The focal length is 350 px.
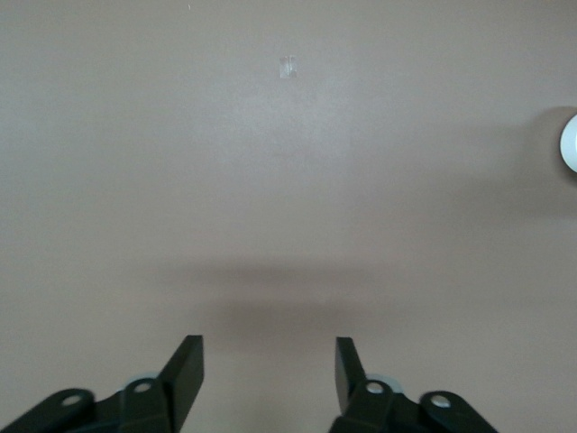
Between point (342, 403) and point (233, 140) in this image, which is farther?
point (233, 140)

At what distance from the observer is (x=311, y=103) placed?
0.503 metres

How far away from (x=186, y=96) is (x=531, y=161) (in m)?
0.516

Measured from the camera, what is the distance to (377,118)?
0.506 m

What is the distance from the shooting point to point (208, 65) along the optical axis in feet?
1.625

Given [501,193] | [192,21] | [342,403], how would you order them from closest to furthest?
[342,403]
[192,21]
[501,193]

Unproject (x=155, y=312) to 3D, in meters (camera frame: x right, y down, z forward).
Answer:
(-0.210, 0.143, 0.539)

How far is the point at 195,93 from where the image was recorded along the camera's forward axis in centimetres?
50.0

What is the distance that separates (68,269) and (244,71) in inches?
15.66

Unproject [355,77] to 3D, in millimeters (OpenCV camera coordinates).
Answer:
(92, -205, 498)

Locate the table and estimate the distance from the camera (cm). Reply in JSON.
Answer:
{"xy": [268, 352], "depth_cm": 54.9}

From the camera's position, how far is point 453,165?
0.514 meters

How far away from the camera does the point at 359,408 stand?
0.102 metres

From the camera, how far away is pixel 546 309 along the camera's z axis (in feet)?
1.780

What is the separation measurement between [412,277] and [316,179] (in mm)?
209

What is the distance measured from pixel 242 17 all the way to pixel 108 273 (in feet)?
1.396

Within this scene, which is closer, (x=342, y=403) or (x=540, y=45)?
(x=342, y=403)

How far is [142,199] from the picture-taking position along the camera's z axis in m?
0.518
